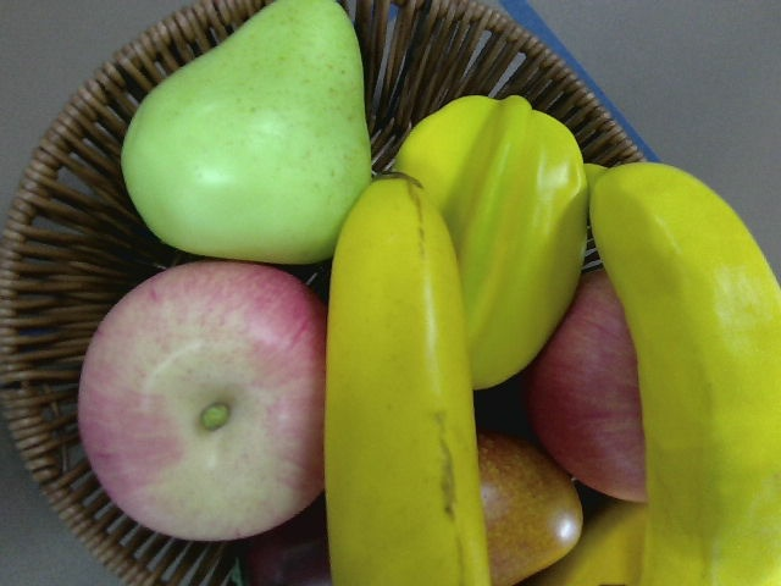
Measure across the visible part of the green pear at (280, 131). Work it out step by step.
Actual size ≈ 6.9 cm
Endpoints: (127, 131), (367, 131)
Size in the image = 367 − 127 = 240 px
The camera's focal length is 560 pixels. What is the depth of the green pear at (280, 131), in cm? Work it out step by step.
Depth = focal length × actual size ÷ size in the image = 560 × 6.9 ÷ 240 = 16.1 cm
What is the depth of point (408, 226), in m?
0.14
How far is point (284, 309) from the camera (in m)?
0.15
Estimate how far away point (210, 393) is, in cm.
14.8
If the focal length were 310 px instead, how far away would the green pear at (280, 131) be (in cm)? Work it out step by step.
Depth = focal length × actual size ÷ size in the image = 310 × 6.9 ÷ 240 = 8.9 cm
